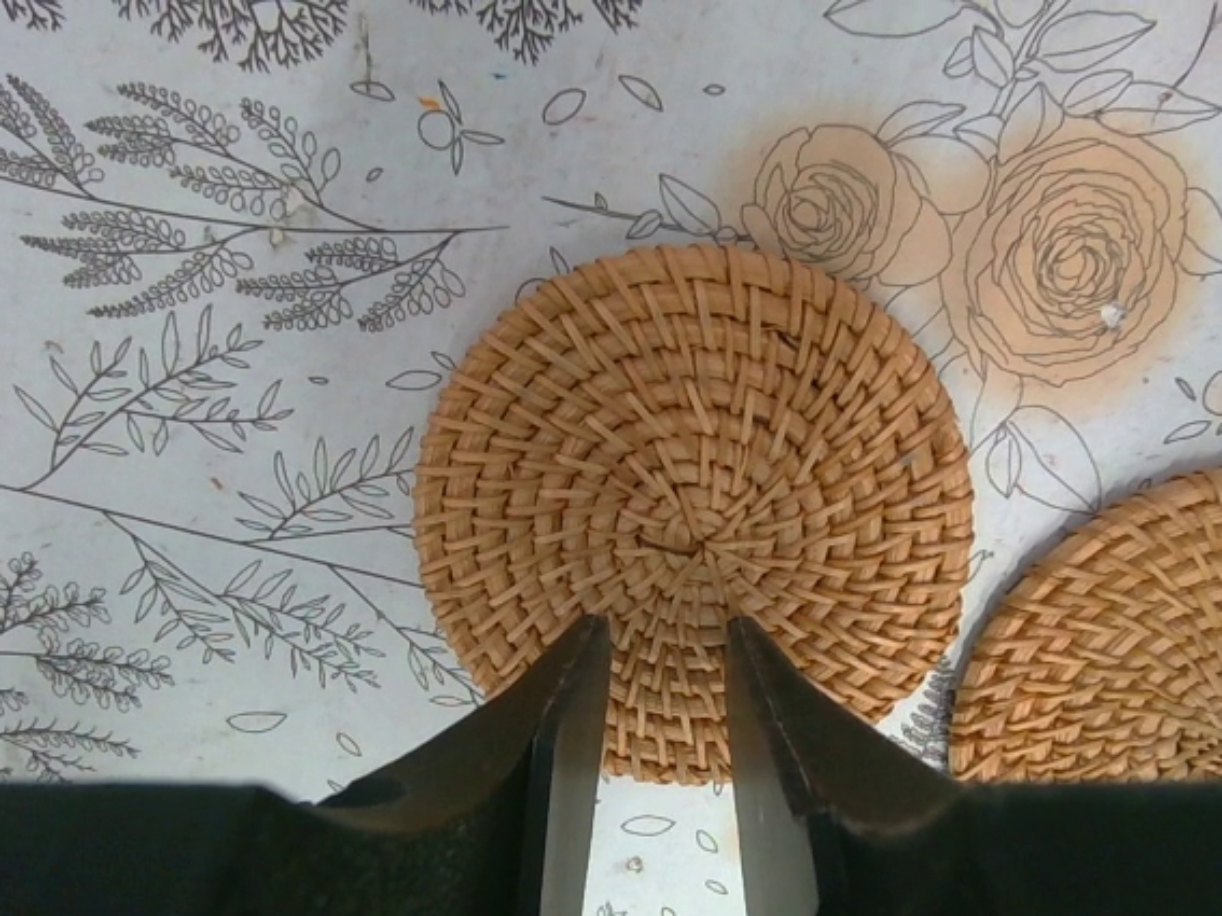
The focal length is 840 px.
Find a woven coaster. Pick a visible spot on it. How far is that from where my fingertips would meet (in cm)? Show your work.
Where the fingertips would meet: at (662, 634), depth: about 14.9 cm
Woven coaster: at (695, 436), depth: about 14.0 cm
Forward = object depth - fingertip depth = 14.0 - 14.9 = -0.9 cm
Right of the fingertips: about 0.6 cm
Down from the fingertips: about -3.4 cm
Distance = sqrt(forward^2 + right^2 + down^2) = sqrt((-0.9)^2 + 0.6^2 + (-3.4)^2) = 3.6 cm
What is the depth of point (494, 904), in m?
0.060
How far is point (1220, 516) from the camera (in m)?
0.146
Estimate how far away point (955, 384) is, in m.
0.143
